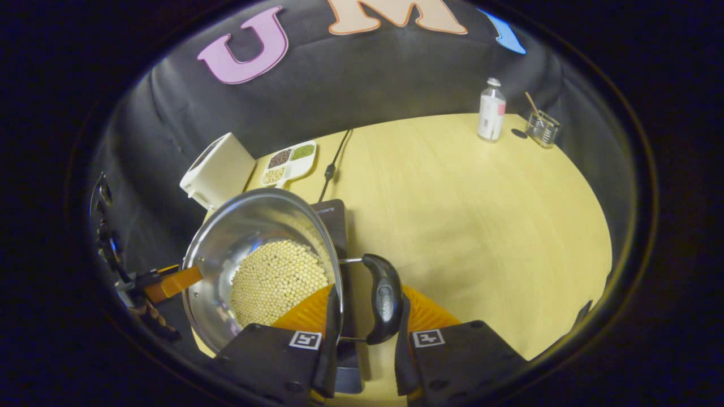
- distance from point <457, 82> to point <421, 154> (inches): 12
- nearer the camera, point <465, 237> or point <285, 285>: point <285, 285>
- point <457, 82> camera distance (inches): 13
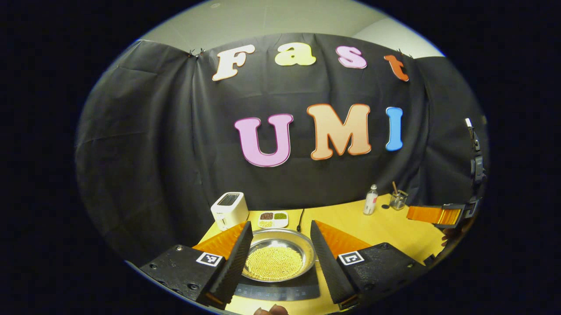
- distance from point <337, 225> to point <193, 213> (inches): 35
- point <266, 217> camera distance (inches): 28
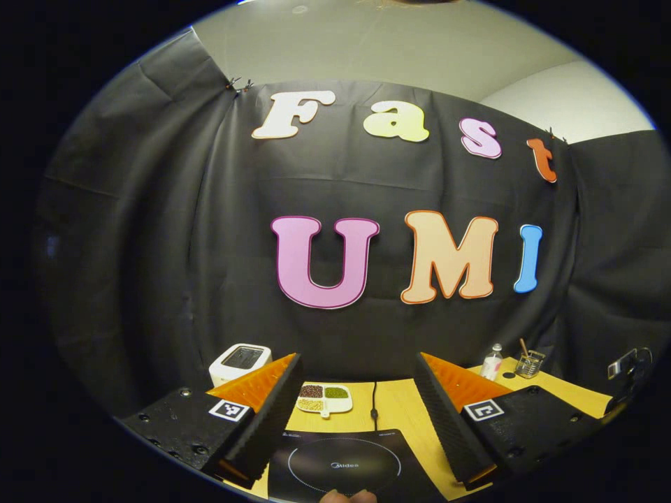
- distance from point <406, 157> to point <469, 169> (inches): 9
- point <470, 166> camera distance (inches): 25
